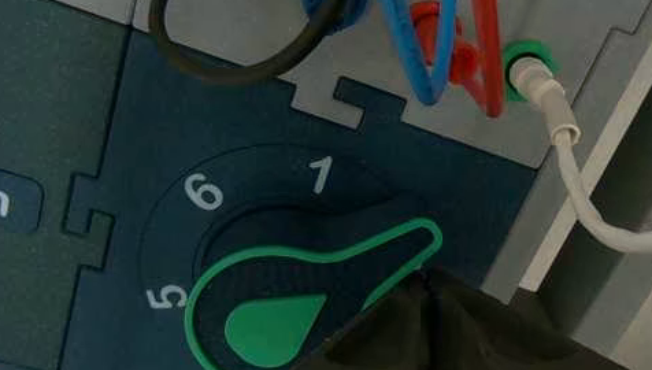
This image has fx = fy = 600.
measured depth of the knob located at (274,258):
13.2 cm
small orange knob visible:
false
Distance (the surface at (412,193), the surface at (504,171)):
2.3 cm
